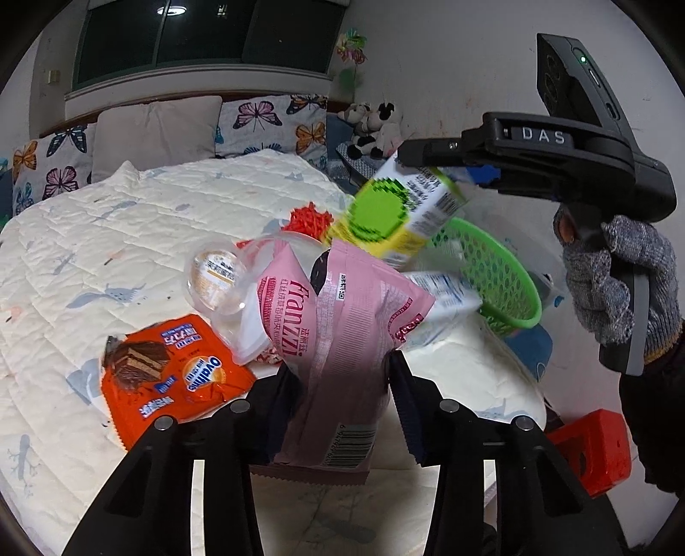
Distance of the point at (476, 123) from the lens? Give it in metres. Approximately 0.887 m.
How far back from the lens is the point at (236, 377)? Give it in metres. Around 0.168 m.
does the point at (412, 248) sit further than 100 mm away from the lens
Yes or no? yes
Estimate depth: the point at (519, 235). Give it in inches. It's 34.5 in away.
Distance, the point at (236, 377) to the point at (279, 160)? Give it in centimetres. 51.2 cm or so.
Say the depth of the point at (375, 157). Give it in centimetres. I'd estimate 122.6 cm.
